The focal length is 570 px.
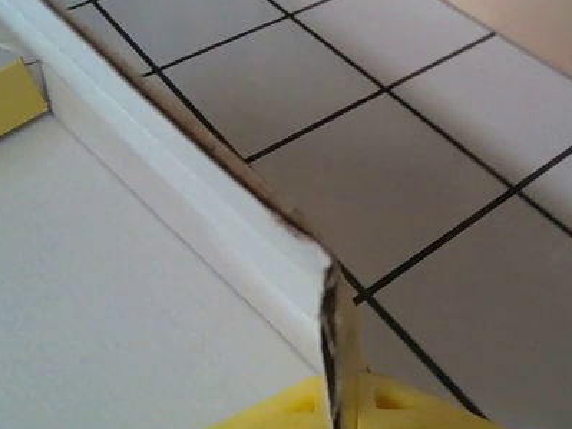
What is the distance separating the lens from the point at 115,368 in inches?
9.18

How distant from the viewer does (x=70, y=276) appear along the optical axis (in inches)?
10.32

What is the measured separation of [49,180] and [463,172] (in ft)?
0.703

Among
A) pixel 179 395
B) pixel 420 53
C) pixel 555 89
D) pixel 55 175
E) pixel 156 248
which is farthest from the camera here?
pixel 420 53

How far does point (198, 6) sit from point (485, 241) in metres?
0.261

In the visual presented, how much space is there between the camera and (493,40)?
14.16 inches

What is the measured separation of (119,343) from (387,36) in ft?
0.826

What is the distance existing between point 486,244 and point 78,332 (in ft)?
0.605

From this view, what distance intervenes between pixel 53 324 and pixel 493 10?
0.315m

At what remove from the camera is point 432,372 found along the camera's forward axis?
0.224 metres

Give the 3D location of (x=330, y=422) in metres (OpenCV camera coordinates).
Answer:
(0.006, 0.027, 0.074)

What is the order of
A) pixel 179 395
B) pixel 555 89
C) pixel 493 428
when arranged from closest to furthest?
pixel 493 428 < pixel 179 395 < pixel 555 89

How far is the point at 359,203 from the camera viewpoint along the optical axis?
0.280 m

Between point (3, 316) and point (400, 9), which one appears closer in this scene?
point (3, 316)

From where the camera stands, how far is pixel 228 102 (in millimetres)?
332

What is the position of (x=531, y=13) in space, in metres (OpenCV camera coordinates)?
(0.152, -0.125, 0.335)

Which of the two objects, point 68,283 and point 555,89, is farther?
point 555,89

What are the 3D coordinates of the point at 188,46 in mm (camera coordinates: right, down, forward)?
(-62, -108, 368)

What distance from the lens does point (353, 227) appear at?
0.271 metres

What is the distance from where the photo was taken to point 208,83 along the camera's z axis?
13.56 inches

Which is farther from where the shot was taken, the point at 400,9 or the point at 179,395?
the point at 400,9

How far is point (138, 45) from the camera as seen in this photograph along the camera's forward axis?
1.220 feet

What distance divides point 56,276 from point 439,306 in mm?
170
